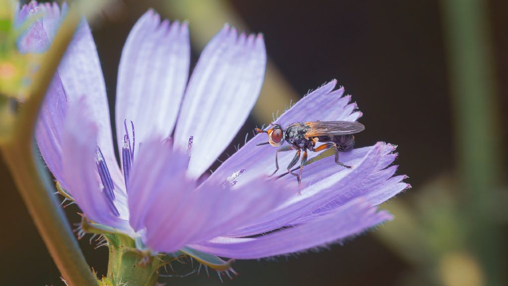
**Question:** Checking: how far is the purple stamen located at (x=106, y=180) from my camera right now?
A: 3.0 cm
B: 6.5 cm
C: 14.0 cm
**Answer:** B: 6.5 cm

